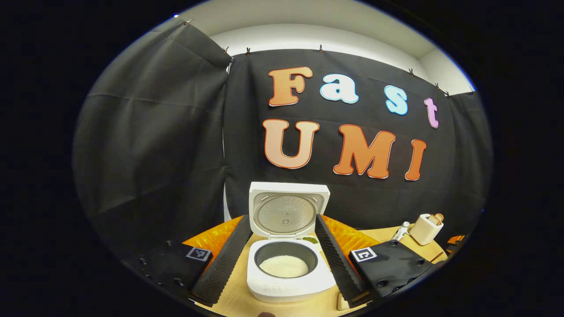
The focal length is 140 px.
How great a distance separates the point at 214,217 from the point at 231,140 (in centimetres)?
61.4

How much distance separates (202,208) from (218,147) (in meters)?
0.449

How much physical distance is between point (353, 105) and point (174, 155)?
0.952 metres

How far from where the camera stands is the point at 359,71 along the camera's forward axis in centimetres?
60.5

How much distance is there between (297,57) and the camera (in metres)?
0.703

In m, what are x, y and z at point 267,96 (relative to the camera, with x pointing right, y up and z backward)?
(-0.092, 0.449, -0.791)

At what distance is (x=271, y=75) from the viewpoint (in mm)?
760

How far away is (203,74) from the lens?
23.00 inches

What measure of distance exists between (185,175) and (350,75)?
43.72 inches

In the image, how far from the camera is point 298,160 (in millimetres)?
789

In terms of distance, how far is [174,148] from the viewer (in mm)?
494

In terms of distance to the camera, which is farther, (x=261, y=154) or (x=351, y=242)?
(x=261, y=154)

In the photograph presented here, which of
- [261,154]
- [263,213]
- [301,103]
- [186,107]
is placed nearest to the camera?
[263,213]

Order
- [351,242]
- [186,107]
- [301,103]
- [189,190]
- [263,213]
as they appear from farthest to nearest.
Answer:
[301,103] > [189,190] > [186,107] > [263,213] > [351,242]

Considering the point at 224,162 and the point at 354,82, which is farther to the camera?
the point at 224,162

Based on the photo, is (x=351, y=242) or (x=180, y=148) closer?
(x=351, y=242)

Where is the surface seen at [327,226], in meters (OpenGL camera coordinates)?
(0.044, -0.075, -0.120)

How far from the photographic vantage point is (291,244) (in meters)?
0.435

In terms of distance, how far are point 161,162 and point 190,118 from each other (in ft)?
0.937

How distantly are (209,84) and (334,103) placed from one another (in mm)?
749

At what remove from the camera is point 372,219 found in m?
0.704

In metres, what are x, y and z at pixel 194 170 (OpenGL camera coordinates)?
(-0.469, -0.066, -0.645)

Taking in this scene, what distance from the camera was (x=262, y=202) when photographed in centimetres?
38.8
